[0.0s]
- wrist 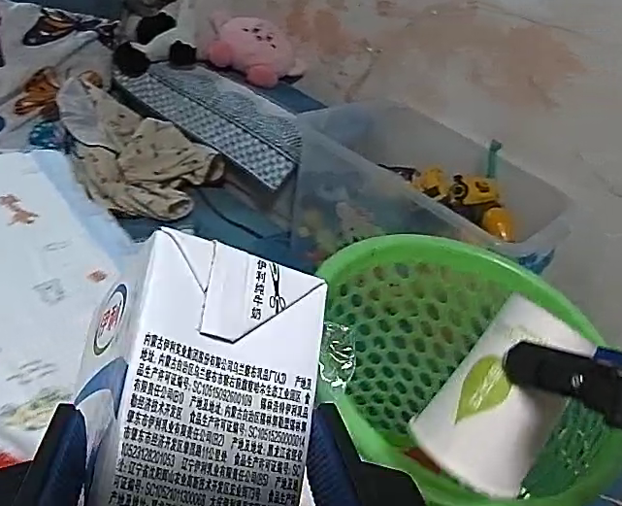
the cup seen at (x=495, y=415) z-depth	0.246 m
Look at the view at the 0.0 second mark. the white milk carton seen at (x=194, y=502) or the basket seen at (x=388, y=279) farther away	the basket
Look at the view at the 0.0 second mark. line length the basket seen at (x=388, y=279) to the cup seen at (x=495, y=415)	0.274 m
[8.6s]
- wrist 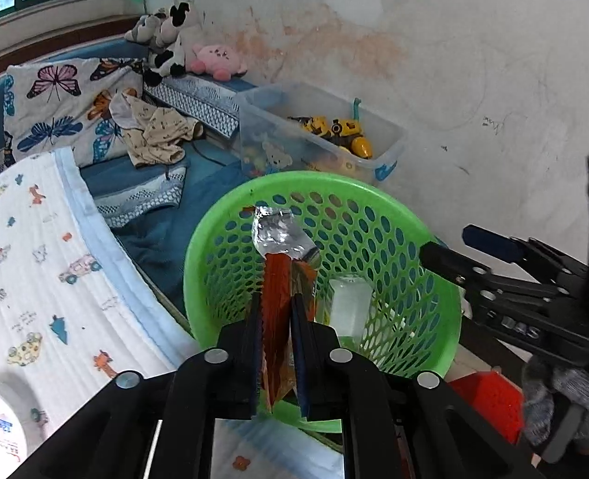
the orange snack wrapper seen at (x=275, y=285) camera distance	0.111 m
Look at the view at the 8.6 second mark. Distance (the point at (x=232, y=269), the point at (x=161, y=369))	0.161 m
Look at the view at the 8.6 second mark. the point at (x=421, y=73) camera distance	0.642 m
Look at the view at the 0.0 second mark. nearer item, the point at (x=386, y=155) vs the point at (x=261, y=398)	the point at (x=261, y=398)
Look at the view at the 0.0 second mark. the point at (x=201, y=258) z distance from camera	0.115 m
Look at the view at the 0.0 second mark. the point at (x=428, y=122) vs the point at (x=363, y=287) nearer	the point at (x=363, y=287)
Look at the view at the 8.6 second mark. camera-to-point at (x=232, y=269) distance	0.335 m
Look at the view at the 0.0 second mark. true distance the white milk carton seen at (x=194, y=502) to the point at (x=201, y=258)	0.047 m
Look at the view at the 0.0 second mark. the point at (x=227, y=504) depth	0.102 m
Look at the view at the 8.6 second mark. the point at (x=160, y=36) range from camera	0.860 m
